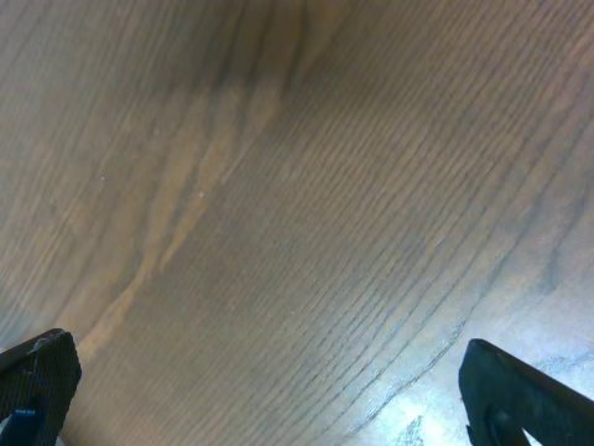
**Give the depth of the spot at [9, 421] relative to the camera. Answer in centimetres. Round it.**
7 cm, roughly.

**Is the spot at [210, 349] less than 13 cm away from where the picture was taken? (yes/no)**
No.

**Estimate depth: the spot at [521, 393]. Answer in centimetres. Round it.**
Approximately 8 cm.

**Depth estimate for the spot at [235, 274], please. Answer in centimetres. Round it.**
The spot at [235, 274] sits about 26 cm away.

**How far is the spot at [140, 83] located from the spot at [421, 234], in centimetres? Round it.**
Just about 21 cm.

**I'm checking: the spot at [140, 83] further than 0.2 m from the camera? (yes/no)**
Yes.

